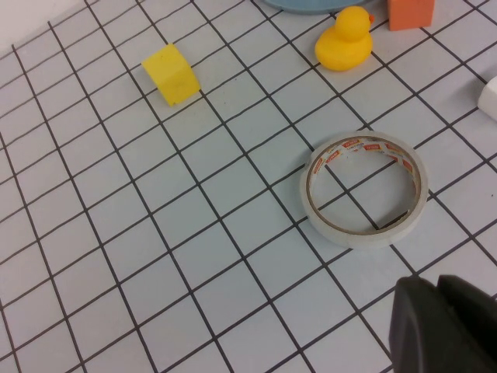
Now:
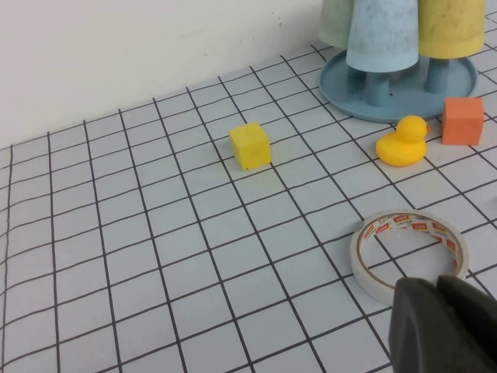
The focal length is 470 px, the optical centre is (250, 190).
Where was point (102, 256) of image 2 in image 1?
[36, 242]
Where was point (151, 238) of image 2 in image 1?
[84, 210]
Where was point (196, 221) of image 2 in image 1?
[130, 181]
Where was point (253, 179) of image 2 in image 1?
[184, 115]
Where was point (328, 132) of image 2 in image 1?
[259, 36]
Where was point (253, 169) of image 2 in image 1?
[181, 102]
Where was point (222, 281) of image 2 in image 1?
[170, 250]
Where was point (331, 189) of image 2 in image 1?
[272, 113]
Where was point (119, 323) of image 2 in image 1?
[72, 317]
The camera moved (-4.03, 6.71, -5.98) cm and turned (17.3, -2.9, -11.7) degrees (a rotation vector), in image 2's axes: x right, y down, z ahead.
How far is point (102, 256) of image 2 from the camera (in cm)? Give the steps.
In image 1: (36, 242)
Lens distortion: small
Corrected for the turn = (36, 242) rotated by (-17.3, 2.9, 11.7) degrees = (30, 345)
Shift in y = 345 - 256 = 89 px
Pixels from centre = 345 - 190 = 155 px
Depth = (focal length × move down - pixels from centre × move ahead) / shift = (470 × 6.71 - 155 × (-5.98)) / 89 = (3153.7 - (-926.9)) / 89 = 4080.6 / 89 = 45.8 cm
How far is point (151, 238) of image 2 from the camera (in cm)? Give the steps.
In image 1: (84, 210)
Lens distortion: small
Corrected for the turn = (84, 210) rotated by (-17.3, 2.9, 11.7) degrees = (87, 322)
Shift in y = 322 - 238 = 84 px
Pixels from centre = 322 - 190 = 132 px
Depth = (focal length × move down - pixels from centre × move ahead) / shift = (470 × 6.71 - 132 × (-5.98)) / 84 = (3153.7 - (-789.36)) / 84 = 3943.06 / 84 = 46.9 cm
